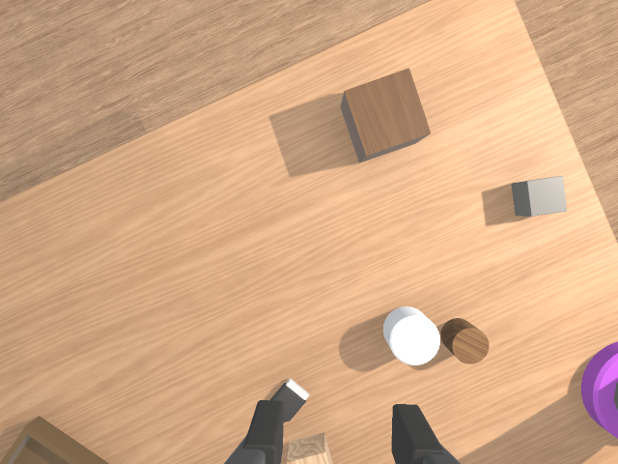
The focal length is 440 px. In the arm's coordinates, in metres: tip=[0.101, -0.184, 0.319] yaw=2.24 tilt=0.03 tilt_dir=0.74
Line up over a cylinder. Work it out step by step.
Cylinder: pixel (411, 335)
Where the gripper would land: (323, 296)
Gap right in the image ≈ 0.074 m
Gap up in the image ≈ -0.024 m
Image right, in the arm's axes = (cos(yaw), sin(yaw)) = (cos(2.24), sin(2.24)) = (-0.620, 0.784)
Image up, in the arm's axes = (-sin(yaw), cos(yaw)) = (-0.784, -0.620)
Move = gap right × image right + gap up × image up = 0.074 × (-0.620, 0.784) + (-0.024) × (-0.784, -0.620) = (-0.027, 0.073) m
Goal = tip + move = (0.101, -0.184) + (-0.027, 0.073) = (0.074, -0.111) m
Length of the move = √((-0.027)² + 0.073²) = 0.078 m
Lined up already (within 0.02 m)? 0.078 ≥ 0.02, so no
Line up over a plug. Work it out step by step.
Plug: pixel (291, 398)
Where the gripper would land: (323, 296)
Gap right in the image ≈ -0.028 m
Gap up in the image ≈ -0.093 m
Image right, in the arm's axes = (cos(yaw), sin(yaw)) = (cos(2.24), sin(2.24)) = (-0.620, 0.784)
Image up, in the arm's axes = (-sin(yaw), cos(yaw)) = (-0.784, -0.620)
Move = gap right × image right + gap up × image up = -0.028 × (-0.620, 0.784) + (-0.093) × (-0.784, -0.620) = (0.090, 0.036) m
Goal = tip + move = (0.101, -0.184) + (0.090, 0.036) = (0.191, -0.148) m
Length of the move = √(0.090² + 0.036²) = 0.097 m
Lined up already (within 0.02 m)? 0.097 ≥ 0.02, so no
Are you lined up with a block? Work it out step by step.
Block: pixel (384, 115)
Where the gripper would land: (323, 296)
Gap right in the image ≈ 0.043 m
Gap up in the image ≈ 0.155 m
Image right, in the arm's axes = (cos(yaw), sin(yaw)) = (cos(2.24), sin(2.24)) = (-0.620, 0.784)
Image up, in the arm's axes = (-sin(yaw), cos(yaw)) = (-0.784, -0.620)
Move = gap right × image right + gap up × image up = 0.043 × (-0.620, 0.784) + 0.155 × (-0.784, -0.620) = (-0.148, -0.062) m
Goal = tip + move = (0.101, -0.184) + (-0.148, -0.062) = (-0.047, -0.246) m
Length of the move = √((-0.148)² + (-0.062)²) = 0.160 m
Lined up (within 0.02 m)? 0.160 ≥ 0.02, so no
